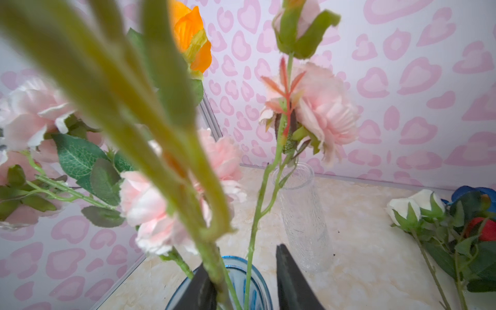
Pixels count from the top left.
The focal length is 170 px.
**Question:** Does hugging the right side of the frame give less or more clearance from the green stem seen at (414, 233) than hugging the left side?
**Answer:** Less.

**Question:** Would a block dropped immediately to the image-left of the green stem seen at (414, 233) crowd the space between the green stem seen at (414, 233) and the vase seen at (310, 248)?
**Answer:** Yes.

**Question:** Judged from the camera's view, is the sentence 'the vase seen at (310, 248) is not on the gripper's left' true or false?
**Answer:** True.

